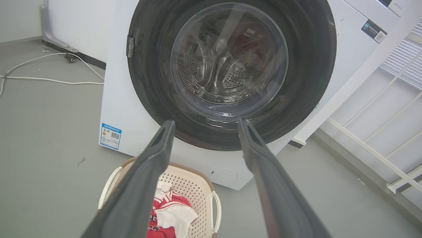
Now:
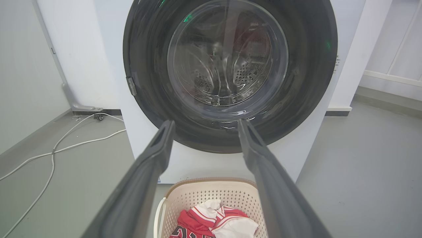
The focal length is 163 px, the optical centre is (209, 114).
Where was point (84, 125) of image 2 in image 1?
[50, 60]
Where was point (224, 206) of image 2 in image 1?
[173, 191]
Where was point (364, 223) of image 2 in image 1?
out of view
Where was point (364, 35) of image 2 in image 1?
[341, 89]
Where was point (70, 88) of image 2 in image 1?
[49, 15]
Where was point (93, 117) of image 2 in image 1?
[64, 55]
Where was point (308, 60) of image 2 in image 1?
[295, 94]
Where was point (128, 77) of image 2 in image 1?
[130, 36]
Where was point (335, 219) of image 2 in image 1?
[261, 229]
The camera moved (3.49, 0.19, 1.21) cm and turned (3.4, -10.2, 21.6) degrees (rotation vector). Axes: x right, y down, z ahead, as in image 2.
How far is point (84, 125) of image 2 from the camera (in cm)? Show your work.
In image 1: (50, 60)
Lens distortion: too large to triangulate
Depth by eye ≈ 108.4 cm
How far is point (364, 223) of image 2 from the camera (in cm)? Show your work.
In image 1: out of view, so can't triangulate
Depth by eye ≈ 52.8 cm
